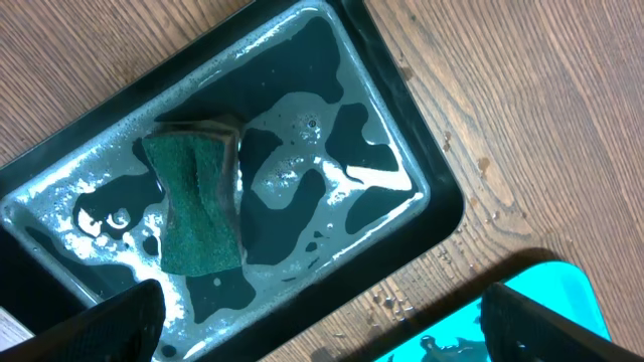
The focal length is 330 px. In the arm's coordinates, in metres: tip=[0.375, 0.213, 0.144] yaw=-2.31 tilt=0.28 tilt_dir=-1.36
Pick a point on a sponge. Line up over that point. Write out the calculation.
Sponge: at (188, 159)
Spot straight below the gripper: (288, 183)
Offset right in the image ≈ -0.060 m
Offset up in the image ≈ 0.024 m
Image right, in the arm's axes = (cos(yaw), sin(yaw)) = (cos(-2.31), sin(-2.31)) = (-0.674, -0.739)
Image up, in the arm's axes = (-sin(yaw), cos(yaw)) = (0.739, -0.674)
Move = offset right * image right + offset up * image up = -0.060 * (-0.674, -0.739) + 0.024 * (0.739, -0.674) = (0.058, 0.028) m
Target = tip + move = (0.375, 0.213) + (0.058, 0.028) = (0.433, 0.241) m
Length of the move = sqrt(0.058^2 + 0.028^2) = 0.064 m
Already lined up (within 0.02 m)? 0.064 >= 0.02, so no
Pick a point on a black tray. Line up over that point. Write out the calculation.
Black tray: at (43, 305)
Spot straight below the gripper: (288, 183)
Offset right in the image ≈ -0.159 m
Offset up in the image ≈ -0.071 m
Image right, in the arm's axes = (cos(yaw), sin(yaw)) = (cos(-2.31), sin(-2.31)) = (-0.674, -0.739)
Image up, in the arm's axes = (-sin(yaw), cos(yaw)) = (0.739, -0.674)
Move = offset right * image right + offset up * image up = -0.159 * (-0.674, -0.739) + (-0.071) * (0.739, -0.674) = (0.055, 0.165) m
Target = tip + move = (0.375, 0.213) + (0.055, 0.165) = (0.430, 0.378) m
Length of the move = sqrt(0.055^2 + 0.165^2) = 0.174 m
Already lined up (within 0.02 m)? 0.174 >= 0.02, so no
